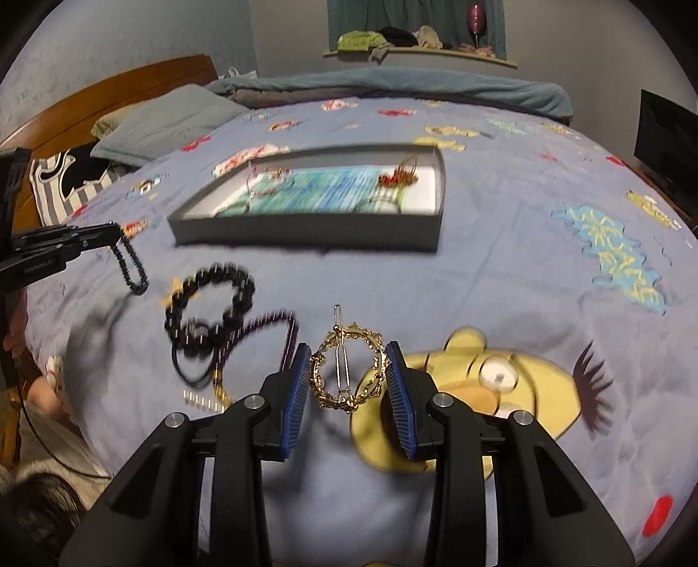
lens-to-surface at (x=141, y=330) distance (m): 0.19
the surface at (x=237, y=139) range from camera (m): 0.65
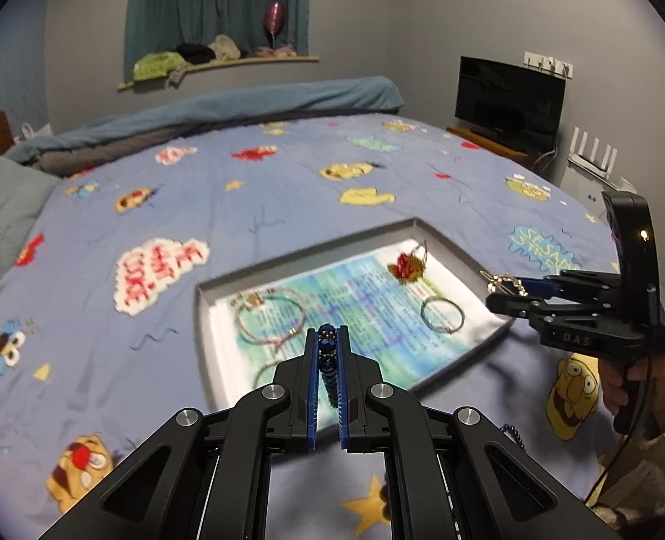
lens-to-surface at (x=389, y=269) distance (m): 0.34
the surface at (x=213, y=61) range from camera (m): 1.58
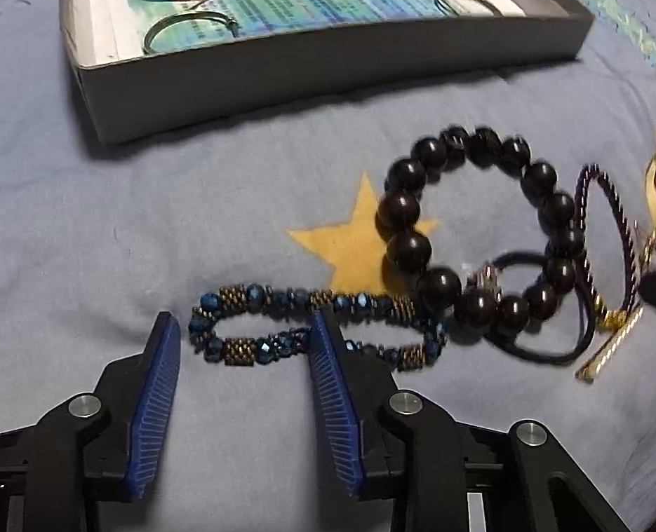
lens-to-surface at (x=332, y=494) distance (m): 0.11
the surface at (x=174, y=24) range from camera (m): 0.18
